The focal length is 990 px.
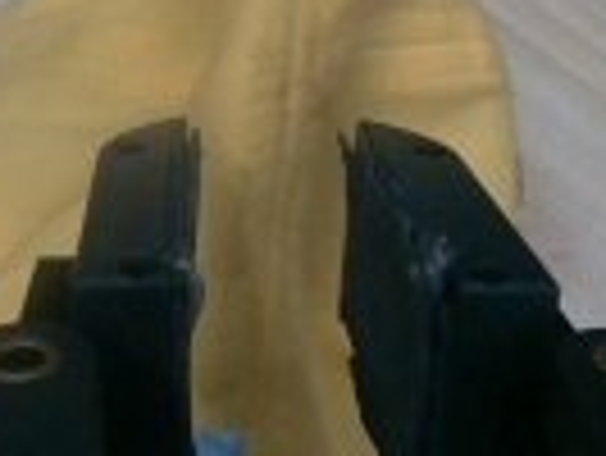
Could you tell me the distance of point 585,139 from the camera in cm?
29.5

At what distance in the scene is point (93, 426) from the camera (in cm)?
6.4

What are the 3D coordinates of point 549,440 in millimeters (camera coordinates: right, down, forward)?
(17, 15, 74)

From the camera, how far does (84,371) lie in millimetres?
69

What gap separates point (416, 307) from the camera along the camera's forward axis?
3.23 inches

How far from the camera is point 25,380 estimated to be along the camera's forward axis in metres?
0.068

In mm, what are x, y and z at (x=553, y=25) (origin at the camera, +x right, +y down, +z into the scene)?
(74, -61, 304)

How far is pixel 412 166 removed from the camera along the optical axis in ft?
0.318

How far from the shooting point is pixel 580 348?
76 mm

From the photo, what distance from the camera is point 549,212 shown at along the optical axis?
28.5 centimetres

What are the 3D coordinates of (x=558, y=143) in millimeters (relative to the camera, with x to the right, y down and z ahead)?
(71, -24, 292)

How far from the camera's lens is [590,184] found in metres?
0.291
